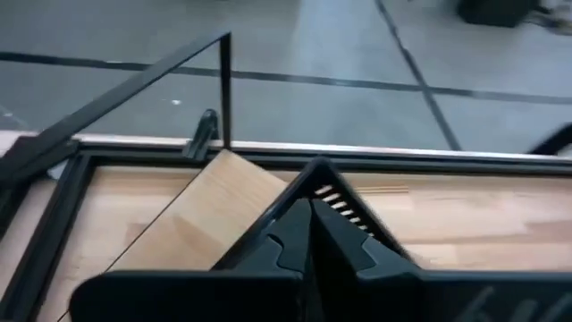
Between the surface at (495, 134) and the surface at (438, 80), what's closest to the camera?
Pretty sure it's the surface at (495, 134).
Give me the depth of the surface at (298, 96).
Roughly 6.0 ft from the viewpoint.
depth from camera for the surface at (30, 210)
I'd estimate 0.9 ft.
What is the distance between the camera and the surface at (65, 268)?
I'd estimate 0.9 ft.
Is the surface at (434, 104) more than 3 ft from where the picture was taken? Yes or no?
yes
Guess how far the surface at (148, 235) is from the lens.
0.8 ft or so.
